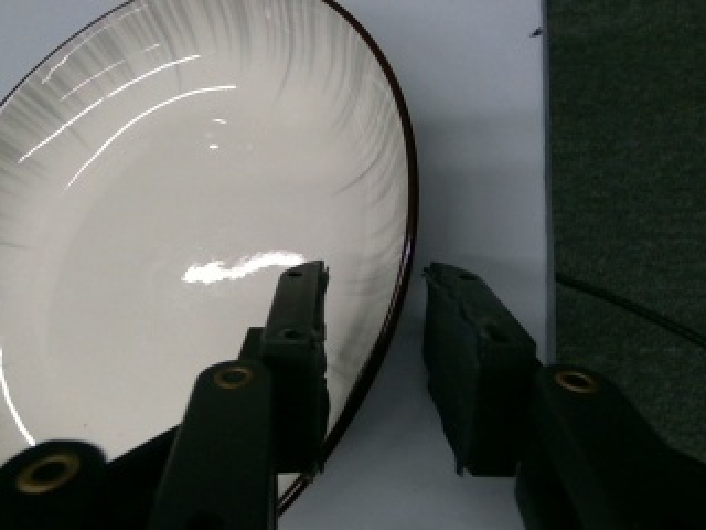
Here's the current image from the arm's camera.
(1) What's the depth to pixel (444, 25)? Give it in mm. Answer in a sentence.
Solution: It's roughly 149mm from the lens.
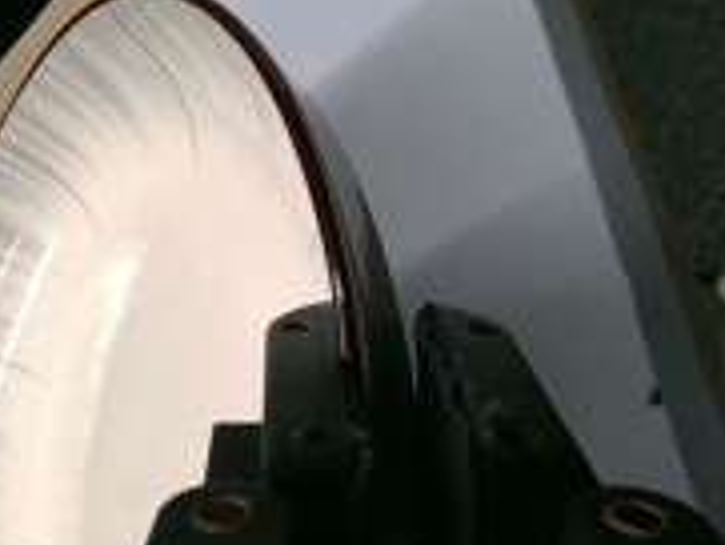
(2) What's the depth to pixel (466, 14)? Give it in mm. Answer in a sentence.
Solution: It's roughly 227mm from the lens.
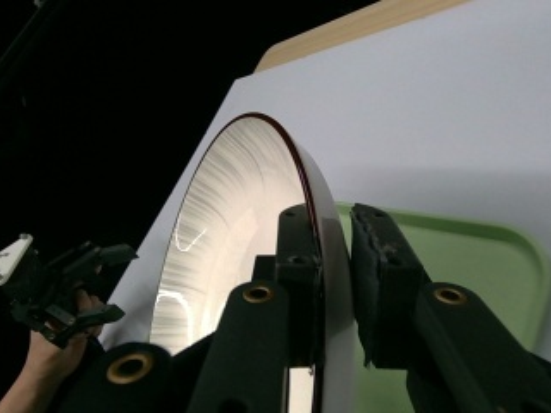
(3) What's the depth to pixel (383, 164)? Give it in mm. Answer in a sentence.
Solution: It's roughly 321mm from the lens.
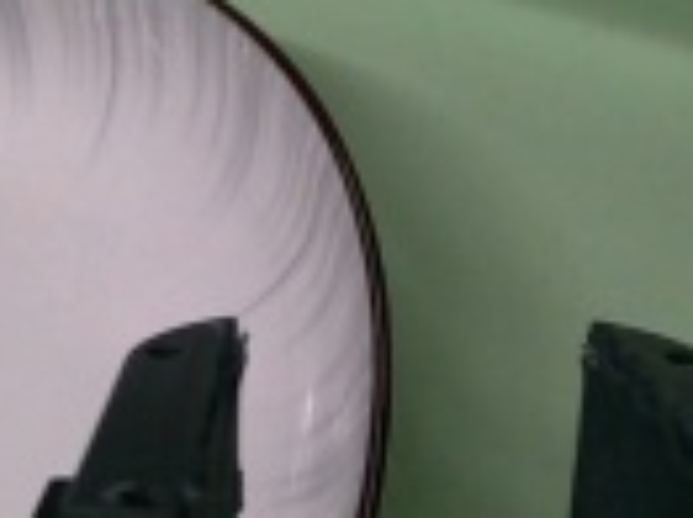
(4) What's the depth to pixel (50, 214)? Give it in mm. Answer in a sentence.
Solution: It's roughly 198mm from the lens.
